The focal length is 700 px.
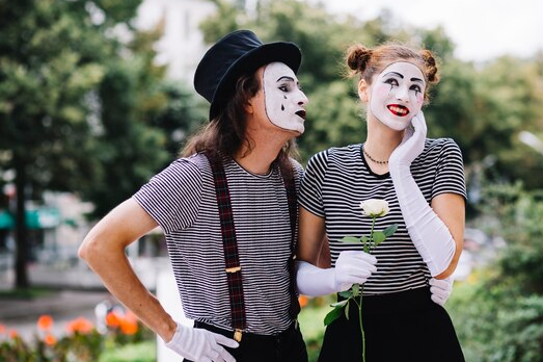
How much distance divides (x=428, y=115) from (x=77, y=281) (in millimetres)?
13243

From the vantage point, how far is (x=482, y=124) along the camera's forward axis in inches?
1147

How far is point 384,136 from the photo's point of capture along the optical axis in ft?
8.51

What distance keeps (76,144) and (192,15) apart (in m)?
19.5

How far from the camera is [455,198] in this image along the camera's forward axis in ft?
7.81

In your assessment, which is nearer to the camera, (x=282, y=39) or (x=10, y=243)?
(x=282, y=39)

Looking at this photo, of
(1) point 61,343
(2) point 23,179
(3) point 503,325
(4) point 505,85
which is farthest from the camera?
(4) point 505,85

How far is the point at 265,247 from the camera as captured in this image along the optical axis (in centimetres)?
257

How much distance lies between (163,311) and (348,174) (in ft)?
2.72

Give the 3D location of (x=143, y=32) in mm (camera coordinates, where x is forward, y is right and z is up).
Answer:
(22057, -4002, 4640)

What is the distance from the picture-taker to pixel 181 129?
24.9 meters

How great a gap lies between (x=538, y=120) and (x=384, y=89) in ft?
111

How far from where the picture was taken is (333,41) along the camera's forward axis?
21.5 metres

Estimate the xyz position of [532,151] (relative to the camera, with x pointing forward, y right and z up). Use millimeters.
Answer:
(30376, 11419, 1296)

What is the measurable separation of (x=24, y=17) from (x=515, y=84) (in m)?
24.6

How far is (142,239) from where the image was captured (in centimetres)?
2508

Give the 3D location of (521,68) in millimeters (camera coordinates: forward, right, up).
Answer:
(35566, 12844, 5783)

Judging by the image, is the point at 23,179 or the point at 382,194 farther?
the point at 23,179

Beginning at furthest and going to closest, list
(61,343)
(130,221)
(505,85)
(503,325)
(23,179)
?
(505,85) → (23,179) → (61,343) → (503,325) → (130,221)

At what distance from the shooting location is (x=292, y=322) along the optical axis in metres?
2.69

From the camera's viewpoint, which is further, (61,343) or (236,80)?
(61,343)

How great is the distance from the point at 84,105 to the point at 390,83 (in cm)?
1610

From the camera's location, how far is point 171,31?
3535cm
